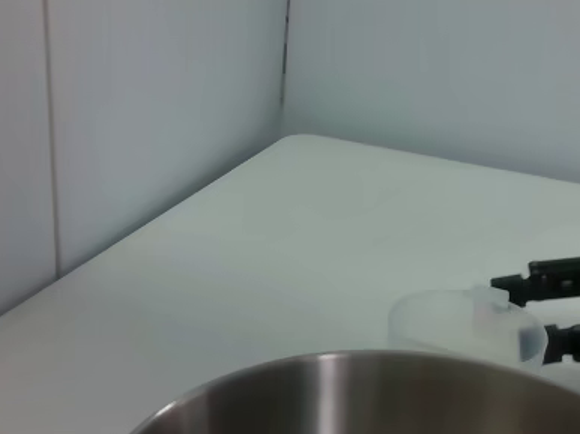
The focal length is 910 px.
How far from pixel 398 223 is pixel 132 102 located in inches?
8.87

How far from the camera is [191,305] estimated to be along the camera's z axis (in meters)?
0.579

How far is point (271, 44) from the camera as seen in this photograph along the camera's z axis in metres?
0.876

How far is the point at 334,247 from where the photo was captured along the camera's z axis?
0.672 m

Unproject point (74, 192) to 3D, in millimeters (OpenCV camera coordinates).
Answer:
(-143, -16, 605)

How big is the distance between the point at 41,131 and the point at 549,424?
13.75 inches

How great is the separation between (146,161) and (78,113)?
0.102m

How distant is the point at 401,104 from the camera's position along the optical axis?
88.5 cm

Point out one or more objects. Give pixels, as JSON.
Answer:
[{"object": "cup", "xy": [456, 317]}]

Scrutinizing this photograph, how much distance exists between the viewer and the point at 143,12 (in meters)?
0.645

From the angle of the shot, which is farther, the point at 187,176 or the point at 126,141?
the point at 187,176

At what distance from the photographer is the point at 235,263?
0.636 m

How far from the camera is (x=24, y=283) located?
57.5cm

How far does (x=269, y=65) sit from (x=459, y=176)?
0.211 metres

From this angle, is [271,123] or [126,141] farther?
[271,123]

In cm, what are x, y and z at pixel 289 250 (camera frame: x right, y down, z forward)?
(-0.1, 2.4, 66.2)

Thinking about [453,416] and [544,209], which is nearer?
[453,416]

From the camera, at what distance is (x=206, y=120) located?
0.773 m
